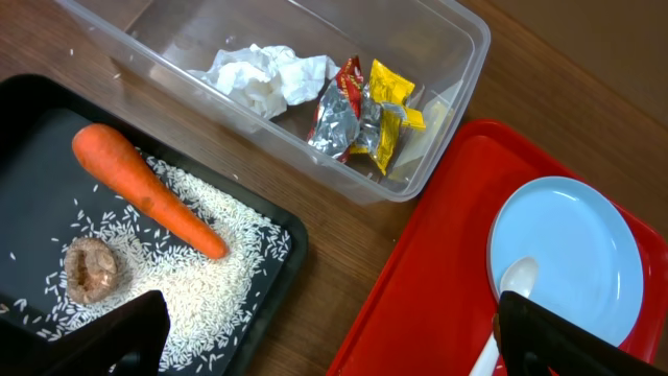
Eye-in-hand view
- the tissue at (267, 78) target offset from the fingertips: left: 0.056 meters, then up: 0.029 meters, then forward: 0.226 meters
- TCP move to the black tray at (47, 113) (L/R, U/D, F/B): left: 0.251 meters, then up: 0.002 meters, then forward: 0.221 meters
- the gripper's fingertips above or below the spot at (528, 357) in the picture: above
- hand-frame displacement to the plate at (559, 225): right: 0.252 meters, then down: 0.130 meters, then forward: 0.249 meters
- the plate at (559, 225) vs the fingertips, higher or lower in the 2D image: higher
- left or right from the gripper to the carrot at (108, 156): left
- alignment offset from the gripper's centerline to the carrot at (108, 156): left: 0.177 meters, then down: 0.021 meters
